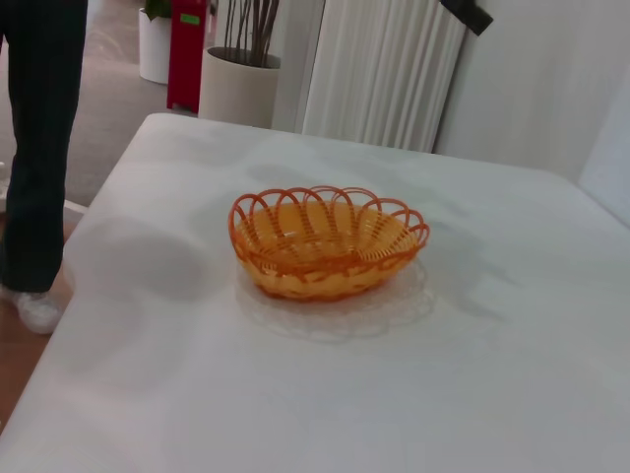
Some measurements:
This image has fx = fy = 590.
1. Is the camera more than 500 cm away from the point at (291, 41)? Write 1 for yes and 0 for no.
0
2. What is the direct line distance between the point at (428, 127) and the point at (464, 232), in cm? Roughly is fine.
approx 120 cm
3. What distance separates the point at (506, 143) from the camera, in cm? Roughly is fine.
It's about 134 cm away.
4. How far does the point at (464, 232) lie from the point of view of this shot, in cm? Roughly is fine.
About 62 cm from the camera.
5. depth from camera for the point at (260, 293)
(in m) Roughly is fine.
0.45 m.
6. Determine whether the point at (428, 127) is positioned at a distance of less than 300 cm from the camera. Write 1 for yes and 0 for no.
1
